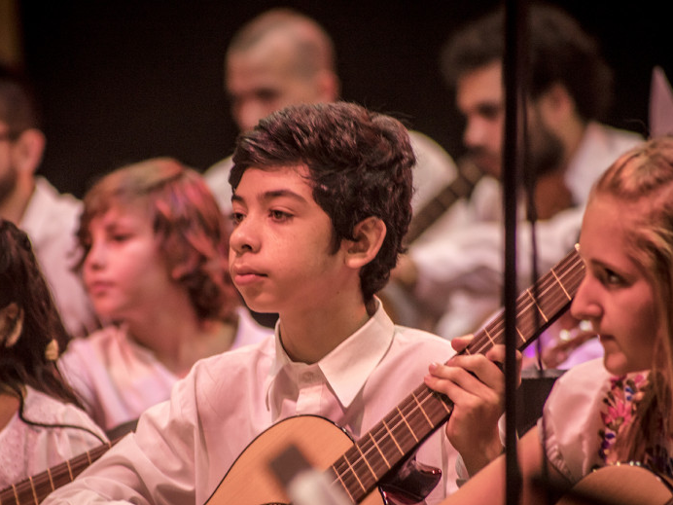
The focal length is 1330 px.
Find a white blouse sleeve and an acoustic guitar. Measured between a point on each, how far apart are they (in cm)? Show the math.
White blouse sleeve: at (575, 419), depth ≈ 124.9 cm
Acoustic guitar: at (14, 498), depth ≈ 141.5 cm
Offset across the image ≈ 57.2 cm
Depth offset = 141.5 - 124.9 = 16.6 cm
Straight-line distance = √(offset across the image² + depth offset²) = √(57.2² + 16.6²) = 59.6 cm
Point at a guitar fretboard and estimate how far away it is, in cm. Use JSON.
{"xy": [437, 405], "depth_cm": 122.9}
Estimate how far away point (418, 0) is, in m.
1.904
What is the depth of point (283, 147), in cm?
129.0
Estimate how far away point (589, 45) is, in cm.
182.1
